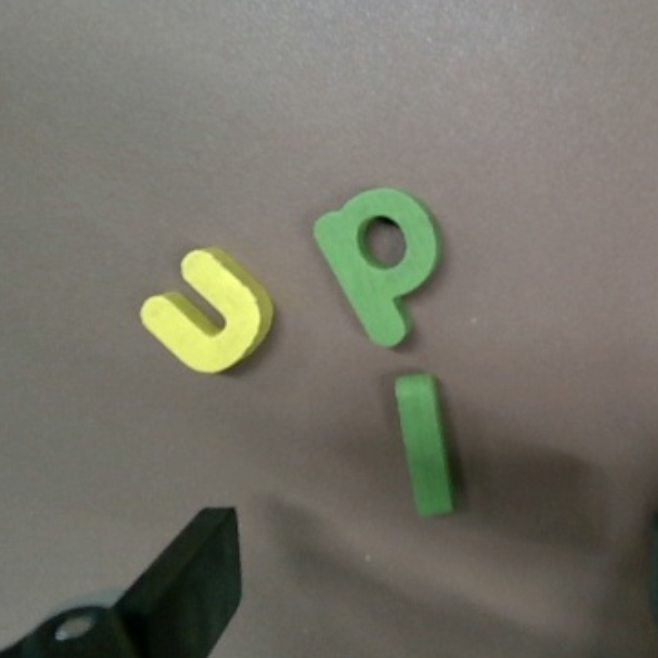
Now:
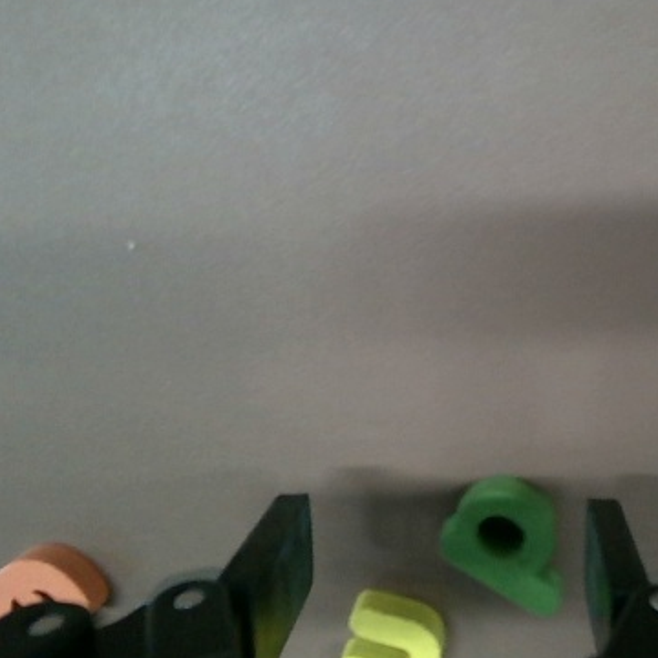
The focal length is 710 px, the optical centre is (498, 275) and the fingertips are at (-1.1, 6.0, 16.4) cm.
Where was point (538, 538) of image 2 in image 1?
[415, 260]
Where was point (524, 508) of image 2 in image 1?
[420, 224]
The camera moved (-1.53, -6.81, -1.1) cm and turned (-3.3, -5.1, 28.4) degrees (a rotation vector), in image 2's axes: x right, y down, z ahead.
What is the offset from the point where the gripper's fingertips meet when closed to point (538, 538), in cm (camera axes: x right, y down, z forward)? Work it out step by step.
Match in image 1: (415, 260)
Lens distortion: small
Without the rotation = (415, 260) rotated by (3.3, 5.1, -28.4) degrees = (469, 247)
Parallax in y = 247 − 538 = -291 px
Pixels from centre = 247 − 275 = -28 px
Depth = (focal length × move down − pixels from centre × move ahead) / parallax = (710 × (-6.81) − (-28) × (-1.1)) / (-291) = (-4835.1 − 30.8) / (-291) = -4865.9 / (-291) = 16.7 cm
Right of the camera = (x − centre x) × depth / focal length = (538 − 498) × 16.7 / 710 = 0.9 cm
Down from the camera = (y − centre y) × depth / focal length = (538 − 275) × 16.7 / 710 = 6.2 cm
Offset = (right, down, depth) − fingertips = (0.9, 6.2, 16.7) − (-1.1, 6.0, 16.4) = (2.0, 0.2, 0.3) cm
Between the fingers? maybe
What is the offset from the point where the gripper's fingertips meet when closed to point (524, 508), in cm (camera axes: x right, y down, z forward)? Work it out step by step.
Match in image 1: (420, 224)
Lens distortion: small
Without the rotation = (420, 224) rotated by (3.3, 5.1, -28.4) degrees = (456, 213)
Parallax in y = 213 − 508 = -295 px
Pixels from centre = 213 − 275 = -62 px
Depth = (focal length × move down − pixels from centre × move ahead) / parallax = (710 × (-6.81) − (-62) × (-1.1)) / (-295) = (-4835.1 − 68.2) / (-295) = -4903.3 / (-295) = 16.6 cm
Right of the camera = (x − centre x) × depth / focal length = (524 − 498) × 16.6 / 710 = 0.6 cm
Down from the camera = (y − centre y) × depth / focal length = (508 − 275) × 16.6 / 710 = 5.4 cm
Offset = (right, down, depth) − fingertips = (0.6, 5.4, 16.6) − (-1.1, 6.0, 16.4) = (1.7, -0.6, 0.2) cm
Between the fingers? yes
